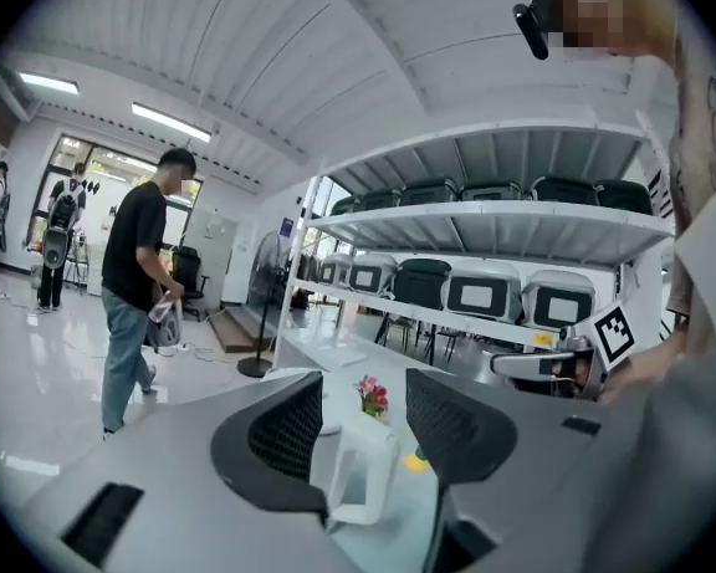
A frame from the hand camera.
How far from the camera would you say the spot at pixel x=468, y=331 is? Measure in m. approximately 0.56 meters
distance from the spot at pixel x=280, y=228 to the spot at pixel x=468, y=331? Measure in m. approximately 4.54 meters
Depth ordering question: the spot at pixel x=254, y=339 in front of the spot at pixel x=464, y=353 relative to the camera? yes
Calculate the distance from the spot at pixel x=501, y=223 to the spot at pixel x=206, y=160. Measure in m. approximately 4.63 meters
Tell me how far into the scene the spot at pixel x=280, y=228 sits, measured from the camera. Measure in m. approximately 4.21 meters
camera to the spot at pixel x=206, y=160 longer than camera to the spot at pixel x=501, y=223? yes
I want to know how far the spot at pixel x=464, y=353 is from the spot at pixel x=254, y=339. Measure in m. approximately 3.58 meters
